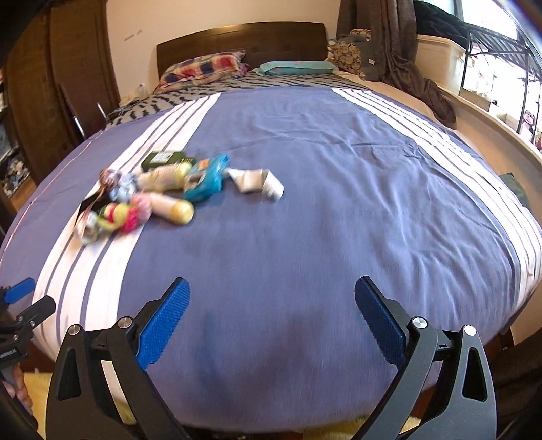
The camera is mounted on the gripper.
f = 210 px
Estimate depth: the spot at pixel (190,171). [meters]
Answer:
0.23 m
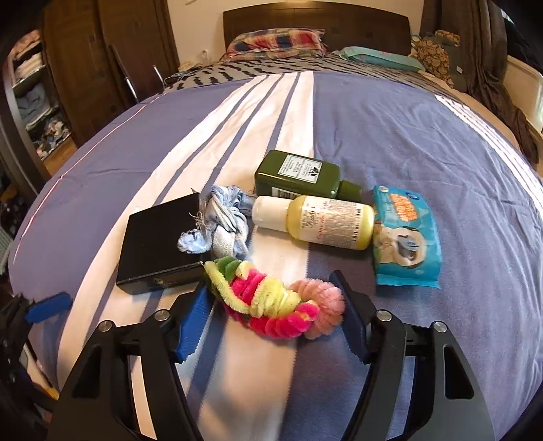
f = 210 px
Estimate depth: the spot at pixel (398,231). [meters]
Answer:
0.11 m
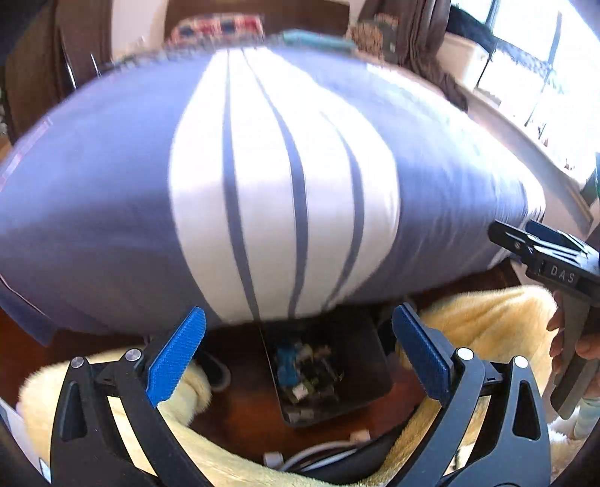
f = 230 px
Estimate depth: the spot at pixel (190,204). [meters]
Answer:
0.16 m
